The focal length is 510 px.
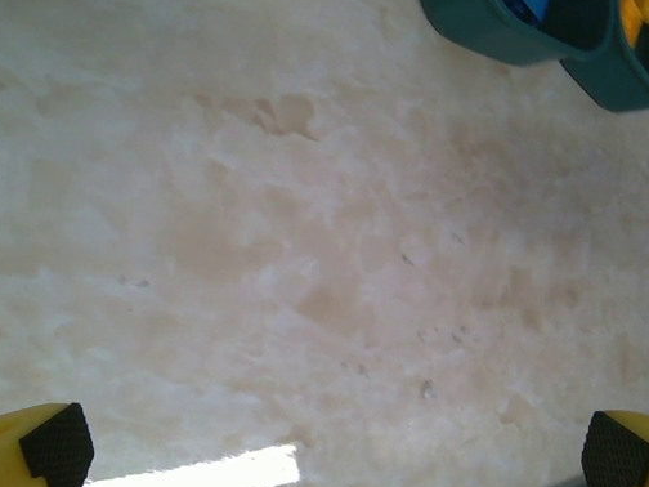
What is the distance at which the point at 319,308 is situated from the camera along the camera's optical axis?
0.313 metres

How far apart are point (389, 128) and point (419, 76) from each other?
0.050m

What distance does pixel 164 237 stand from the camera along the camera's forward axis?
0.261 metres

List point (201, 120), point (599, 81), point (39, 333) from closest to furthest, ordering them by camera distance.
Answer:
point (39, 333), point (201, 120), point (599, 81)

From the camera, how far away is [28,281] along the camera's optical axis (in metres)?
0.227

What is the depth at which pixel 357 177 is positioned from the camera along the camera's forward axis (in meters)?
0.331

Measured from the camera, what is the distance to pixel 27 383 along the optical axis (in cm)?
22.6

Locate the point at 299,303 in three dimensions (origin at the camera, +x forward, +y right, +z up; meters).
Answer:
(0.306, -0.015, -0.036)

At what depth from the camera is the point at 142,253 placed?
255 millimetres

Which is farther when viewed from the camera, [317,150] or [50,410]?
[317,150]

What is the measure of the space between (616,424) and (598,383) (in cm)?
48.5

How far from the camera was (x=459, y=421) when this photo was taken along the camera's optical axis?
38.3 centimetres

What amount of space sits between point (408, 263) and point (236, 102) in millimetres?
159

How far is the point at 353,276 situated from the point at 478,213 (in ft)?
0.432

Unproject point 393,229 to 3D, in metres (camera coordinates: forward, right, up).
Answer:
(0.348, 0.047, 0.009)

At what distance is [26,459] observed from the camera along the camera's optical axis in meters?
0.077

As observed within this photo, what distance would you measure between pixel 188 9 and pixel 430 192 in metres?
0.199

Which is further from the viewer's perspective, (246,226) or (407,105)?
(407,105)

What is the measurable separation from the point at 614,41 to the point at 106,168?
1.311ft

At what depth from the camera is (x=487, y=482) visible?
401mm

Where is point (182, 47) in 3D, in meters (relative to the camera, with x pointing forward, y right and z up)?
(0.267, -0.075, 0.103)

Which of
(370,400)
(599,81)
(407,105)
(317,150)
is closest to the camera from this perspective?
(317,150)

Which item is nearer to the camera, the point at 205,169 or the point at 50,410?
the point at 50,410
